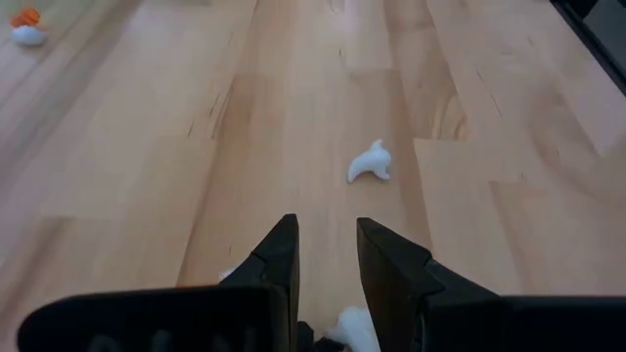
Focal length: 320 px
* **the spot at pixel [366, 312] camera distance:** 6.1 in.
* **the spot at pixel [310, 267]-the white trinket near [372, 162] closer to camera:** The spot at pixel [310, 267].
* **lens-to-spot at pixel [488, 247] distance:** 7.2 in.
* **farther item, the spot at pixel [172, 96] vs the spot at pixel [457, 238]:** The spot at pixel [172, 96].
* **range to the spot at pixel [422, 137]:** 9.1 in.
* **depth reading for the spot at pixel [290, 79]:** 10.2 in.
